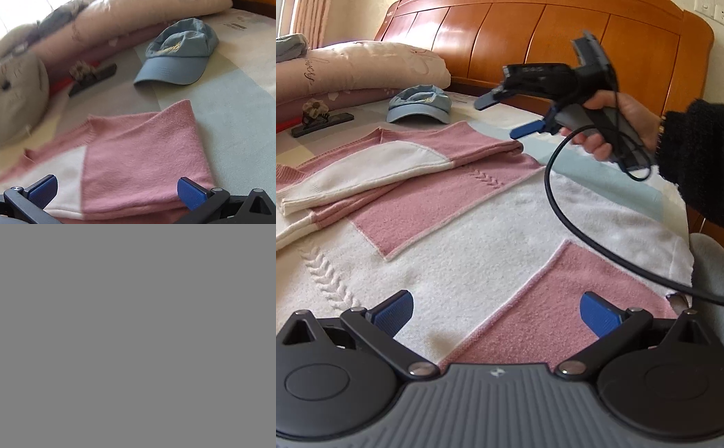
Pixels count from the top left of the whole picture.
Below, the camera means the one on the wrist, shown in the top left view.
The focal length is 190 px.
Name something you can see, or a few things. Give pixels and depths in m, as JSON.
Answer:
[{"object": "blue cap", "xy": [179, 54], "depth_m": 0.357}, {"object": "grey cushion", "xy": [16, 97], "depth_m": 0.472}]

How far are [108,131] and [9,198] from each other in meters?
0.235

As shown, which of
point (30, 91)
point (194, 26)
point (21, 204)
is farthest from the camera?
point (30, 91)

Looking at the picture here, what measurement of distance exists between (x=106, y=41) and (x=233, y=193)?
600 mm

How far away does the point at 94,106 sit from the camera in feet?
1.333

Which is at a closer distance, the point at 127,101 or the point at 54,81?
the point at 127,101

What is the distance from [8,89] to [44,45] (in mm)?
199

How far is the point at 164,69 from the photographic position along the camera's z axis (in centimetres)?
34.1

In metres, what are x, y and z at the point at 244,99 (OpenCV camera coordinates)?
(0.158, -0.023, 0.244)

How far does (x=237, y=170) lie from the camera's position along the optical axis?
0.171 m

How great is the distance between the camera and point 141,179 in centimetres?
19.8

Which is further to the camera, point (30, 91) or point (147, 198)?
point (30, 91)

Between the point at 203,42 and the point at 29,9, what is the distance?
2.451 metres

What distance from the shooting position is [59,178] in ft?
0.810

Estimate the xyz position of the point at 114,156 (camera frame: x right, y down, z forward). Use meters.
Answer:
(-0.031, 0.060, 0.244)

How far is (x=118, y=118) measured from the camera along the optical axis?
12.26 inches

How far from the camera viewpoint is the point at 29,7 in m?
1.860

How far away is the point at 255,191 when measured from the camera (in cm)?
7.8
